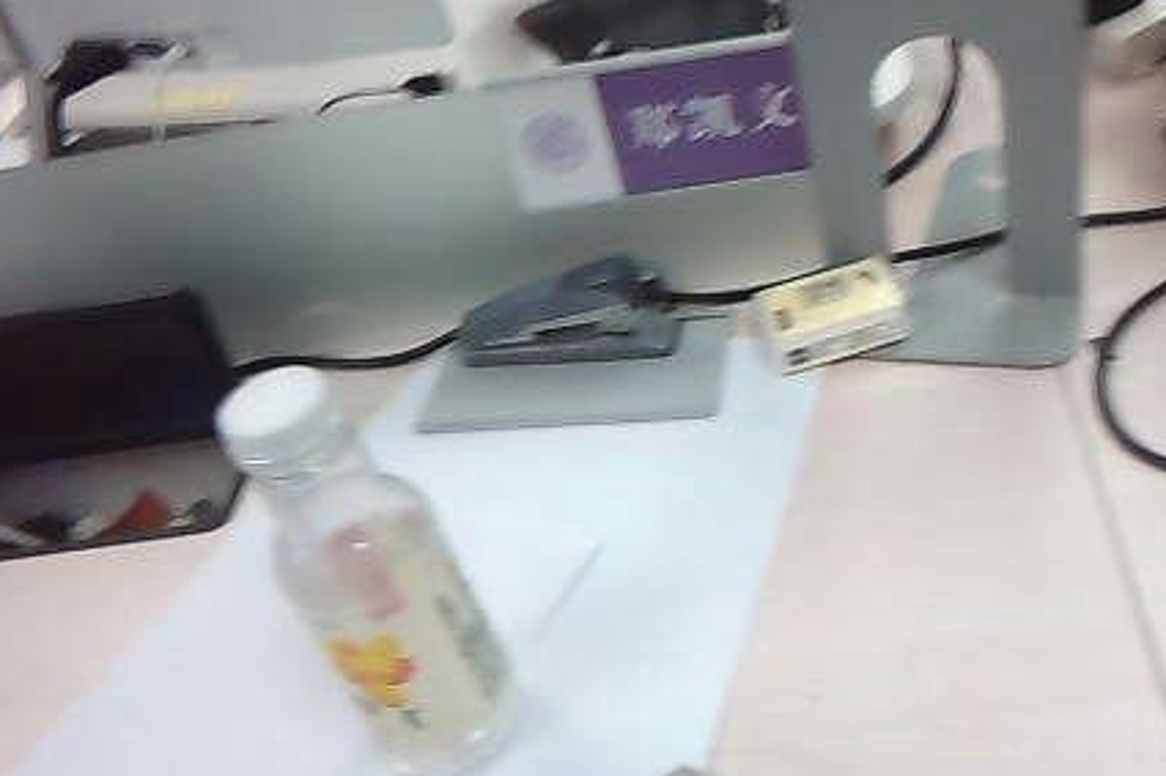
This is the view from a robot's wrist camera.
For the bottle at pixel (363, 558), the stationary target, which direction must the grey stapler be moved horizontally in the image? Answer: left
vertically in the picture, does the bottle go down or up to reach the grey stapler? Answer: up
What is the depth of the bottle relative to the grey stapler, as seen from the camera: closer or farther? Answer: closer
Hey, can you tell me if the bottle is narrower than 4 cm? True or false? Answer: false
